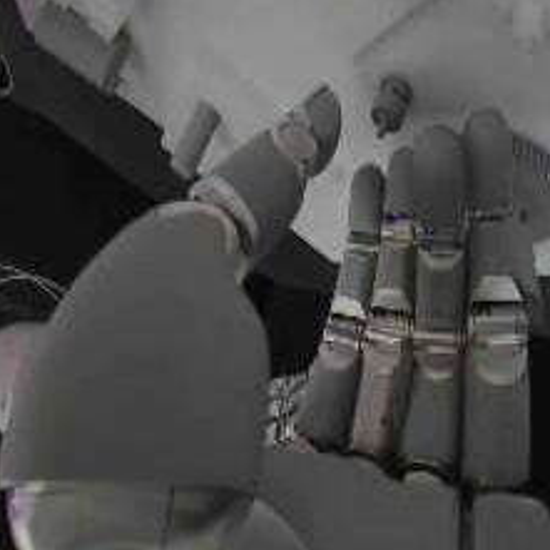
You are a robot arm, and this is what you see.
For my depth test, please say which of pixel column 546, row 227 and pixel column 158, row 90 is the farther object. pixel column 158, row 90
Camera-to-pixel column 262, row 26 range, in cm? 13.2
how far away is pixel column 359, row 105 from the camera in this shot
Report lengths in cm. 14.9
